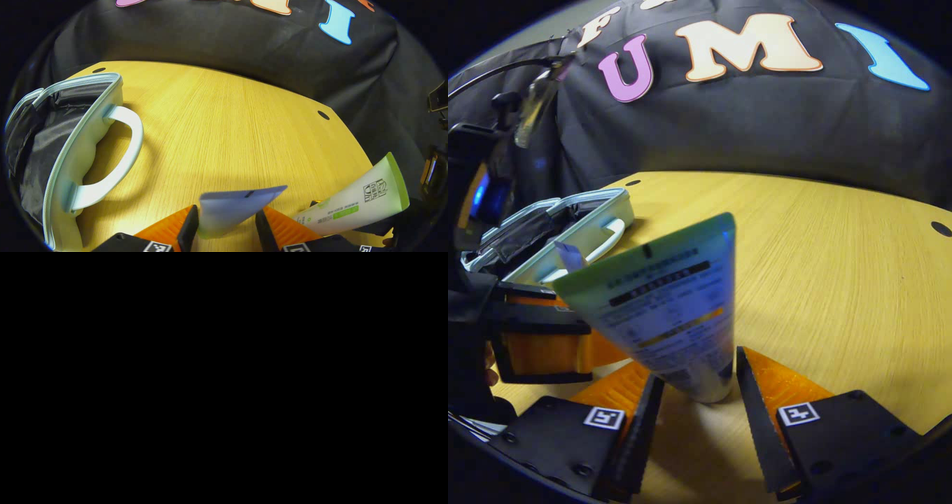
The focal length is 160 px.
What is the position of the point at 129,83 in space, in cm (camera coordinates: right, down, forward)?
(-25.5, -14.0, 34.5)

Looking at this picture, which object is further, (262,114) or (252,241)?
(262,114)

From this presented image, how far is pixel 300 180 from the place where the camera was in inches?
8.45

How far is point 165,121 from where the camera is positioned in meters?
0.25

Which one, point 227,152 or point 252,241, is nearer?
point 252,241

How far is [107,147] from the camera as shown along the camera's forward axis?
0.575ft

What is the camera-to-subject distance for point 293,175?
0.721 feet

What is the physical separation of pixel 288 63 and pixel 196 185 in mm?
544

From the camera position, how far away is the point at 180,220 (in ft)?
0.32

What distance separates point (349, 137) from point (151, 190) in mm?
600

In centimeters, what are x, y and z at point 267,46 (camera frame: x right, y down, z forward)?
(14.5, -32.2, 45.4)

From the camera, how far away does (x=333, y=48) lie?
410 mm

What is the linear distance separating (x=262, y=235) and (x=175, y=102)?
302 millimetres

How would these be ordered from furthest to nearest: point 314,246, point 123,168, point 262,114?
point 262,114, point 123,168, point 314,246

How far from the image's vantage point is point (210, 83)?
0.43 m

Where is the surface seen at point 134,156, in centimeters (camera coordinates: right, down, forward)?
(-8.8, 3.0, 12.8)

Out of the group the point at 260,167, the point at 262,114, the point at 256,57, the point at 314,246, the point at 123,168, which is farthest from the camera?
the point at 256,57

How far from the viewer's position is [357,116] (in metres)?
0.60

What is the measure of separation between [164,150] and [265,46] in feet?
1.61

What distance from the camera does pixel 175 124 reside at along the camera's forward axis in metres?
0.25

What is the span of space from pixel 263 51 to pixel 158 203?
0.56 metres

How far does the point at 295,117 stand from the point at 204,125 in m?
0.26
